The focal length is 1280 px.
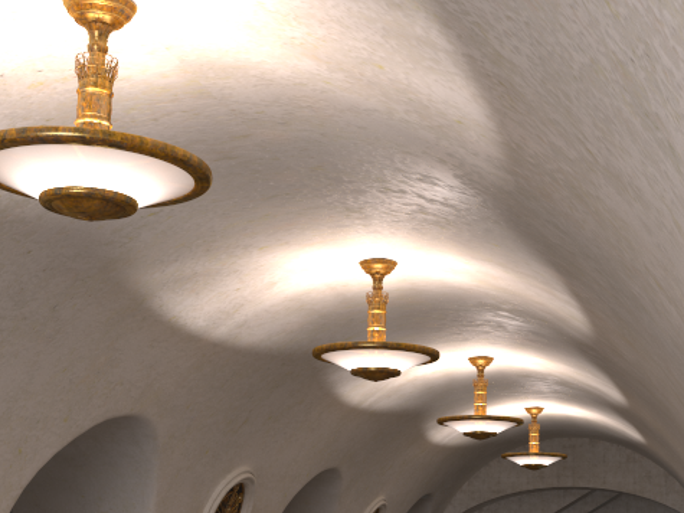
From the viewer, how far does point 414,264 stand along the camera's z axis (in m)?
10.2

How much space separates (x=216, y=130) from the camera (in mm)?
7255

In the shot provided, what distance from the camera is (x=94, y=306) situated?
9.17 metres

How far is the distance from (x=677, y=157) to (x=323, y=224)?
6.04 metres

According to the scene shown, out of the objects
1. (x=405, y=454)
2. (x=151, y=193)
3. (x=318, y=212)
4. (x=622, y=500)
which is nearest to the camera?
(x=151, y=193)

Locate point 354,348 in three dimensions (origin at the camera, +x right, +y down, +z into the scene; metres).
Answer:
(0.10, 0.69, 9.61)

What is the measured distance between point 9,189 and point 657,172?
10.4 ft

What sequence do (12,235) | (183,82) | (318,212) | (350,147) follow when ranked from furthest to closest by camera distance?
(318,212) > (12,235) > (350,147) > (183,82)

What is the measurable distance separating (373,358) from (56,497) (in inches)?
165

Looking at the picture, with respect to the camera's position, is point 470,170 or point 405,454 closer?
point 470,170

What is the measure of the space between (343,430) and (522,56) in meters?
11.9

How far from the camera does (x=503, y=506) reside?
80.6 feet

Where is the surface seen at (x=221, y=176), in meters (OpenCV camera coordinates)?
(-0.73, -0.48, 8.00)

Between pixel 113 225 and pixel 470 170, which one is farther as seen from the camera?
pixel 113 225

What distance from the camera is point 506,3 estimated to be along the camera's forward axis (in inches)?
148

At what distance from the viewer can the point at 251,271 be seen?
392 inches

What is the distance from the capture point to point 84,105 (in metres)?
5.54

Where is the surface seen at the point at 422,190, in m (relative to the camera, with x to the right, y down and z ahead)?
(0.50, -0.40, 7.87)

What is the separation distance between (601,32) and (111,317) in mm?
6862

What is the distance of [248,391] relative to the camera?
1248 centimetres

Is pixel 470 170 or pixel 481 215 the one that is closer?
pixel 470 170

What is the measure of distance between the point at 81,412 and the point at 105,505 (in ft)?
7.71

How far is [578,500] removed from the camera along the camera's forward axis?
80.9 ft
